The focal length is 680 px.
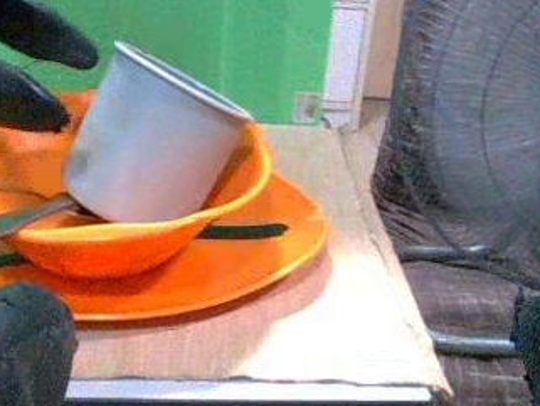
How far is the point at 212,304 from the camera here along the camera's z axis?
1.096ft

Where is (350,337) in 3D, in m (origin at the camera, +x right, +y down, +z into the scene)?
(0.040, 0.067, 0.335)

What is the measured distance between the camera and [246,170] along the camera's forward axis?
0.390 metres

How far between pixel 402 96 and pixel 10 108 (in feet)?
1.675

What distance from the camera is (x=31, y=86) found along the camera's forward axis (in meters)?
0.315

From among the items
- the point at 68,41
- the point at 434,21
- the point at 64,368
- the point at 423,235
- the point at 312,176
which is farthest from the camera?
the point at 423,235

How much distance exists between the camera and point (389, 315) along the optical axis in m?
0.356

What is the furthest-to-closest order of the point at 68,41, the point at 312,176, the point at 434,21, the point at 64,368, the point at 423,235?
1. the point at 423,235
2. the point at 434,21
3. the point at 312,176
4. the point at 68,41
5. the point at 64,368

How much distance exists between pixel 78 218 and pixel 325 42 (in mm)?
290

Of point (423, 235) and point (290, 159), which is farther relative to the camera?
point (423, 235)

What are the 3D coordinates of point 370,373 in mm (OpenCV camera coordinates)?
(46, 78, 311)

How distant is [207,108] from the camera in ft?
1.137

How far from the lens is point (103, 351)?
30.8cm

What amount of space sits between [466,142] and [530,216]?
122 millimetres

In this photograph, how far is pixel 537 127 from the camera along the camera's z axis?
704 mm

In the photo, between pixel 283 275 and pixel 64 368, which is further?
pixel 283 275

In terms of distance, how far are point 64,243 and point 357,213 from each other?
0.723 feet

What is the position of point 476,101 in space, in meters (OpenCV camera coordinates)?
(0.209, -0.101, 0.710)

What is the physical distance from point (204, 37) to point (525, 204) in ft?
1.325

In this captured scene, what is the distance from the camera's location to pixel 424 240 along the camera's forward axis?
37.86 inches

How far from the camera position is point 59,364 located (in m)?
0.093

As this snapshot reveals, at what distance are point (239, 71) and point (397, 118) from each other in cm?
23.9

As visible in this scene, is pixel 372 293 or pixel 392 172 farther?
pixel 392 172
